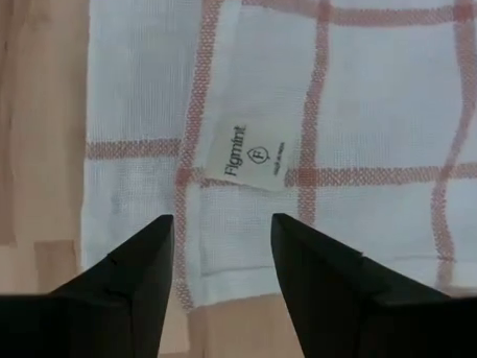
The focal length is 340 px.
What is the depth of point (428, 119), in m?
0.139
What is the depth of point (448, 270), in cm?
14.2
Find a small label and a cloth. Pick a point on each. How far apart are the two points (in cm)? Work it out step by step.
Small label: pixel (254, 139), depth ≈ 13.4 cm
Cloth: pixel (384, 62), depth ≈ 13.7 cm
Offset across the image ≈ 6.3 cm
Depth offset = 13.7 − 13.4 = 0.3 cm
Distance = √(offset across the image² + depth offset²) = √(6.3² + 0.3²) = 6.3 cm
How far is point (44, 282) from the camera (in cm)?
13.7
